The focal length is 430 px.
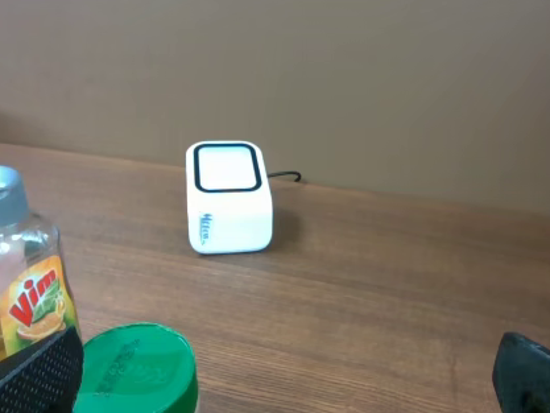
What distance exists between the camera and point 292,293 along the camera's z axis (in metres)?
0.41

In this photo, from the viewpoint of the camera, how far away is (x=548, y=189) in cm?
56.9

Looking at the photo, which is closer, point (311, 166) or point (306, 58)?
point (306, 58)

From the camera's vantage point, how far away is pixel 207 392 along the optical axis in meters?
0.31

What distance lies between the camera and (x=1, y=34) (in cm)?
65.3

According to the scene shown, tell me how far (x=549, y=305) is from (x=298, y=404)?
0.907 feet

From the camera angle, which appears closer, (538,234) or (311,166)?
(538,234)

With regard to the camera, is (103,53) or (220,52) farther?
(103,53)

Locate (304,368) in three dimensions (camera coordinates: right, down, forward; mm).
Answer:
(23, 124, 330)

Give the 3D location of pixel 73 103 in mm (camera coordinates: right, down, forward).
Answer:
(-318, -163, 678)

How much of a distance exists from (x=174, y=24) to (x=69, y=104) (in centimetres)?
22.9

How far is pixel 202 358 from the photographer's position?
13.22 inches

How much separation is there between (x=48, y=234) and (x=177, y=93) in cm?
41.9

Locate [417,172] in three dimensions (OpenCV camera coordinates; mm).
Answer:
(203, -49, 600)

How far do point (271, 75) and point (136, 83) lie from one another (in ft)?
0.68

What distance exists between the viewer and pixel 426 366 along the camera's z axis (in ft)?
1.10

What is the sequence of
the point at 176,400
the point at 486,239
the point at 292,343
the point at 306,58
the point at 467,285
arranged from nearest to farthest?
the point at 176,400 < the point at 292,343 < the point at 467,285 < the point at 486,239 < the point at 306,58

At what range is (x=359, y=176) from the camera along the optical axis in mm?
623

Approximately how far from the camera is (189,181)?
468mm

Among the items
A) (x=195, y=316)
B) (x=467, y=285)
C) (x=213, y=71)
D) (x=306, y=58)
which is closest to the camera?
(x=195, y=316)

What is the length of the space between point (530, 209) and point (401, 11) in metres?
0.33

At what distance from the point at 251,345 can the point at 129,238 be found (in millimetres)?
212

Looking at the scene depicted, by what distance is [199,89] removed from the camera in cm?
62.0
